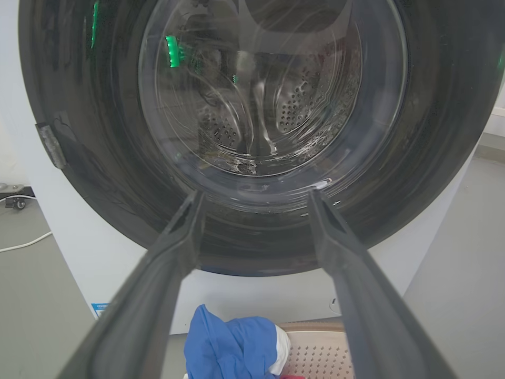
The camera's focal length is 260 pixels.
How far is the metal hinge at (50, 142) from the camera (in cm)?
25.0
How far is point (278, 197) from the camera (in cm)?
38.3
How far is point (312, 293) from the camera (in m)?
0.486
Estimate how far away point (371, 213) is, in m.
0.358
